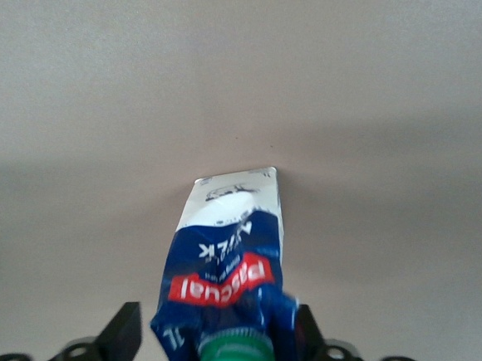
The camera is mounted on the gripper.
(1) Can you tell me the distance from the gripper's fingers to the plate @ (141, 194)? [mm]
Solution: No plate in view.
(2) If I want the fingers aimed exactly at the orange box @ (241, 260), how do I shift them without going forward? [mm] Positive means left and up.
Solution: No orange box visible.
(3) Locate the milk carton and estimate the distance from the camera (mm).
Solution: (230, 273), 148 mm
